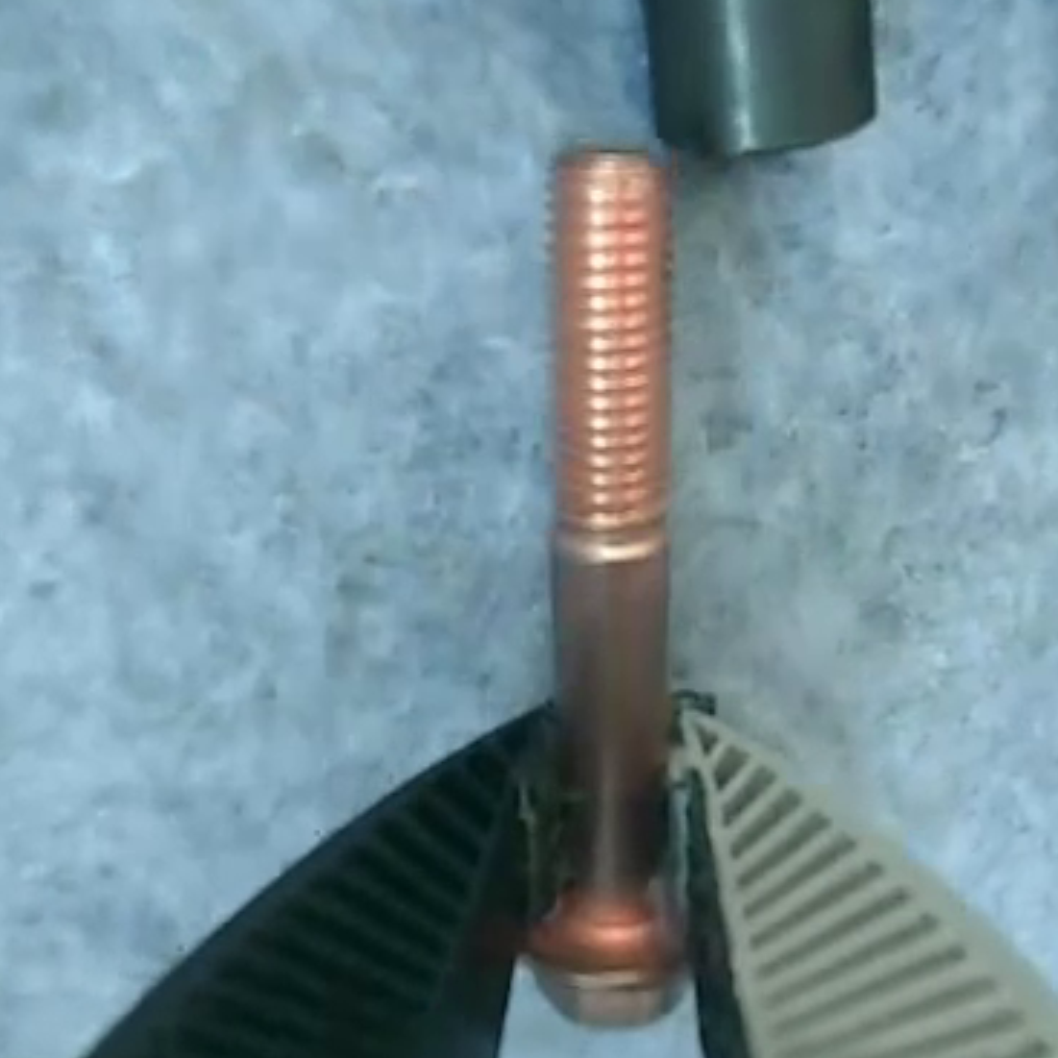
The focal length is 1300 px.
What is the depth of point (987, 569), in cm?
14.2
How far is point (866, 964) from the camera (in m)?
0.090
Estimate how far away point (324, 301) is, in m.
0.105
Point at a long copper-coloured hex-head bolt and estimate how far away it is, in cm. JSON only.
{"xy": [606, 947], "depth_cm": 11.6}
